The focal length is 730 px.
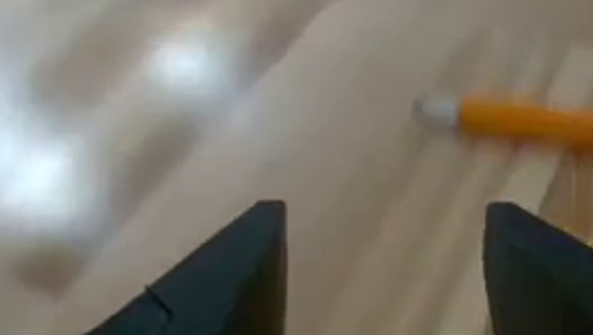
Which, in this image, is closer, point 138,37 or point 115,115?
point 115,115

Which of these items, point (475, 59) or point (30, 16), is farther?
point (30, 16)

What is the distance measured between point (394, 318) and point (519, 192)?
3.9cm

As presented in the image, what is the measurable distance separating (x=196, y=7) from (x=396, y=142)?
10.9 cm

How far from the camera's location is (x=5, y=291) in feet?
0.559

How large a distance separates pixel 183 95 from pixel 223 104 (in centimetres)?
1.6

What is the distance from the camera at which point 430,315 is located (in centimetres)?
13.4

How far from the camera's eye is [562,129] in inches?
6.09

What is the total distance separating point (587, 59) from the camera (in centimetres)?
17.4

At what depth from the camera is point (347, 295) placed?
14.3 centimetres

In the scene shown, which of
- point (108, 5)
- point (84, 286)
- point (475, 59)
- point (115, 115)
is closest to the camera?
point (84, 286)

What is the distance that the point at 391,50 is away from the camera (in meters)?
0.200

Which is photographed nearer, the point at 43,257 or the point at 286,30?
the point at 43,257

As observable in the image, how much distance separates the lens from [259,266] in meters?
0.083

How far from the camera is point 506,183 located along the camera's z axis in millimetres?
152

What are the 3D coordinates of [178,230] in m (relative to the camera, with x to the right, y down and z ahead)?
(-0.027, 0.014, 0.170)

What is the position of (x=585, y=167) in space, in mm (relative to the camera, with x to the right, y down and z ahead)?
(60, 0, 149)

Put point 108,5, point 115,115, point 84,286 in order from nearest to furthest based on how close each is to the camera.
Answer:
point 84,286 → point 115,115 → point 108,5

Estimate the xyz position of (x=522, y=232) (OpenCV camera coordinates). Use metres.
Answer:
(0.029, 0.008, 0.093)

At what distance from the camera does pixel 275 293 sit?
0.302 ft

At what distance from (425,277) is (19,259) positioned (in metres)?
0.098
